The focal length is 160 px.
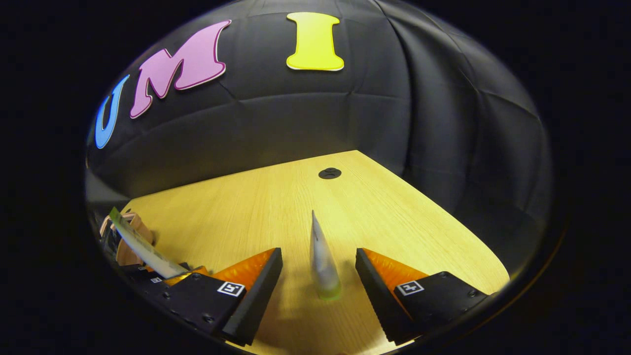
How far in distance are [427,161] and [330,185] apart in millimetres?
432

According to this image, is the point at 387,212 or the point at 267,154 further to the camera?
the point at 267,154

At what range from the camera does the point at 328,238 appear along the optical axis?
199mm

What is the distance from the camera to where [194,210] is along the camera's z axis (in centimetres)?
28.4

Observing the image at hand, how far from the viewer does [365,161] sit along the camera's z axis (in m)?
0.420

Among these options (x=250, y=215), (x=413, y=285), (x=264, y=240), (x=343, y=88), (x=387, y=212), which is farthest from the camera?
(x=343, y=88)

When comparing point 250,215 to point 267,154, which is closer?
point 250,215

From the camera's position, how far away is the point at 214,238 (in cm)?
21.0

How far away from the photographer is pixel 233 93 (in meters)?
0.298

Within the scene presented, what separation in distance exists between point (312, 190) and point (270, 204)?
9.1cm

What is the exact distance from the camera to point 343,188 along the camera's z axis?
0.310 metres

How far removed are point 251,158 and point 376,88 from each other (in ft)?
1.524

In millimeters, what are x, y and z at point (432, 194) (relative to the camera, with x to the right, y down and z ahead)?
(462, 53, 500)

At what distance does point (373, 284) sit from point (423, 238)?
0.132 meters

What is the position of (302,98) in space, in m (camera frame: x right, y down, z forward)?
(-0.036, -0.251, 0.363)

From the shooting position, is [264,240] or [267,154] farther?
[267,154]

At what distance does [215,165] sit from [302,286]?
1.454ft

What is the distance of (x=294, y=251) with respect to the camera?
18.5 centimetres

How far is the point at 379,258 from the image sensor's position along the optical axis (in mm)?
118

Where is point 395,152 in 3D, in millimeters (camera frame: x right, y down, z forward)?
(308, -130, 545)

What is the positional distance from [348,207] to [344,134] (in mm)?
301

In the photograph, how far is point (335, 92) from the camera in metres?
0.375

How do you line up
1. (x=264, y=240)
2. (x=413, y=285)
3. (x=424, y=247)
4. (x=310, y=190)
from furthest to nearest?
1. (x=310, y=190)
2. (x=264, y=240)
3. (x=424, y=247)
4. (x=413, y=285)
